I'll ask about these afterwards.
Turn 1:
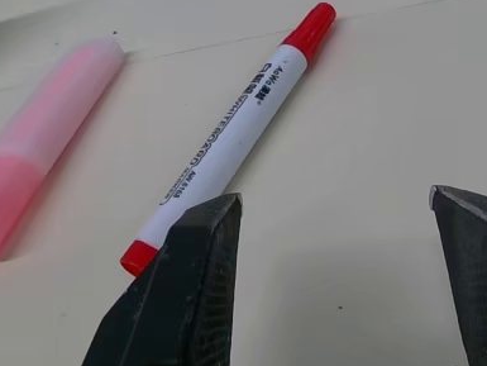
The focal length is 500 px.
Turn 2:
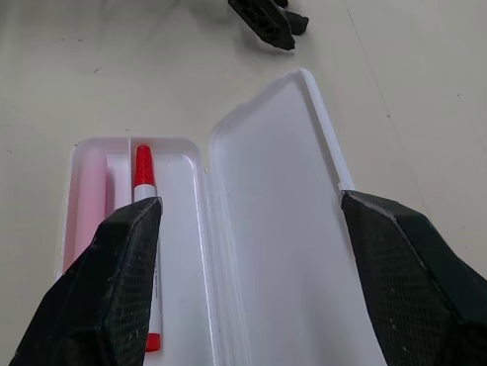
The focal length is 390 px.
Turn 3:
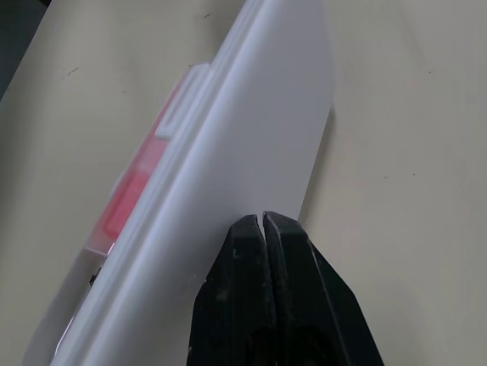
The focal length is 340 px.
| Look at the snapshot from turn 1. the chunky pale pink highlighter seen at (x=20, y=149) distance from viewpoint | 0.205 m. |
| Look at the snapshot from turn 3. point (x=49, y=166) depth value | 0.187 m. |
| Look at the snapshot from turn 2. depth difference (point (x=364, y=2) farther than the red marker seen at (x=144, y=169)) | 0.204 m. |
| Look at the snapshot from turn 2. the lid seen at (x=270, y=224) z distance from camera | 0.220 m. |
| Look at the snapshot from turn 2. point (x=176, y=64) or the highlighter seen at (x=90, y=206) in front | The highlighter seen at (x=90, y=206). |
